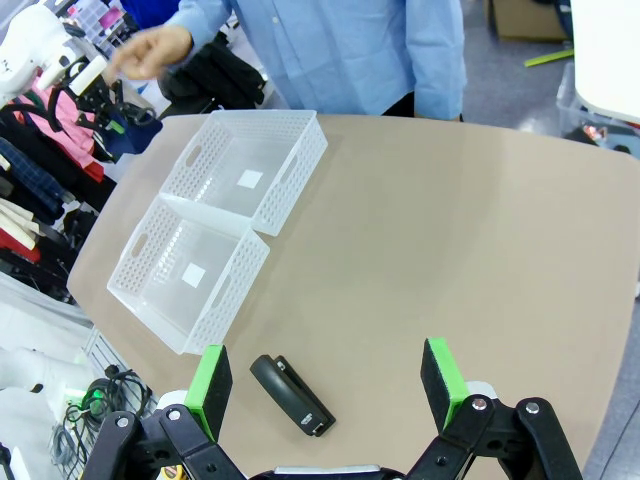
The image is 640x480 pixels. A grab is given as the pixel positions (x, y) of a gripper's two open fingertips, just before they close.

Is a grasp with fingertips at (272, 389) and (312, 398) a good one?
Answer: No

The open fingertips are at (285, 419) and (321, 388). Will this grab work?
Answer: Yes

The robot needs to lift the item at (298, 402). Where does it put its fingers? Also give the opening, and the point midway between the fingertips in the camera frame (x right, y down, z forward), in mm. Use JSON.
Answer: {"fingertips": [[278, 410], [305, 376]], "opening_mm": 58, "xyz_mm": [-35, 182, 424]}

